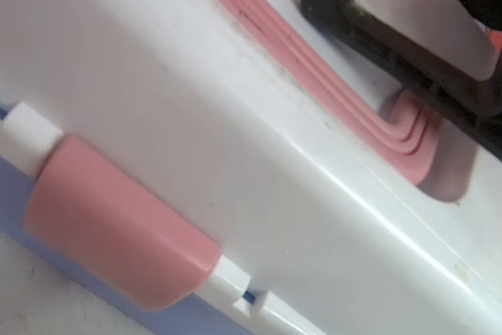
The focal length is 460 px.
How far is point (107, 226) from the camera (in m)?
0.118
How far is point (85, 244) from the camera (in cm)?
12.6
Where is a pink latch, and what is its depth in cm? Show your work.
Location: (95, 216)
Edges: (39, 174), (191, 291)
Span in the image = √((191 − 39)² + (291 − 174)²) = 192 px
True span ≈ 4.7 cm
Distance = focal length × true span / span in the image = 460 × 4.7 / 192 = 11.3 cm
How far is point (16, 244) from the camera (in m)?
0.176
